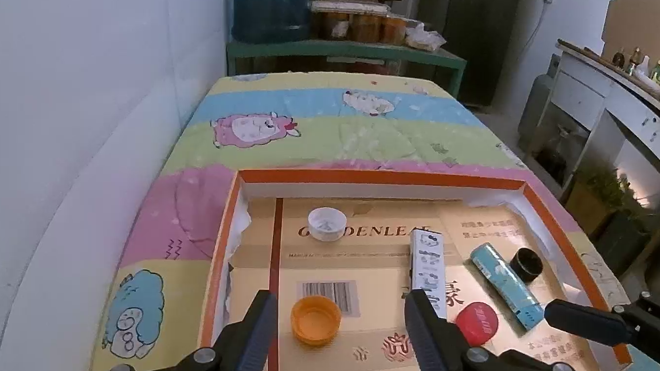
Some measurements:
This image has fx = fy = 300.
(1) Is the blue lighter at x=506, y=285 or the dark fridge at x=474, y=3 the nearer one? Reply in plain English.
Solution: The blue lighter is in front.
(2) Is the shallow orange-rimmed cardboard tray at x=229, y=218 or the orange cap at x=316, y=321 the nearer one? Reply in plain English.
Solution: The orange cap is in front.
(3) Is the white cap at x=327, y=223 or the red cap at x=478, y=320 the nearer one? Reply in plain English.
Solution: The red cap is in front.
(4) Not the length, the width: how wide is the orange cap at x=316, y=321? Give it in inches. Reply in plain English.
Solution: Best guess: 1.2 inches.
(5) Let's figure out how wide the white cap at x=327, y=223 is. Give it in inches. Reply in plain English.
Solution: The white cap at x=327, y=223: about 1.2 inches.
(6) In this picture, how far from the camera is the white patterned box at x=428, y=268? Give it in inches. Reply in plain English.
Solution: Depth: 8.2 inches.
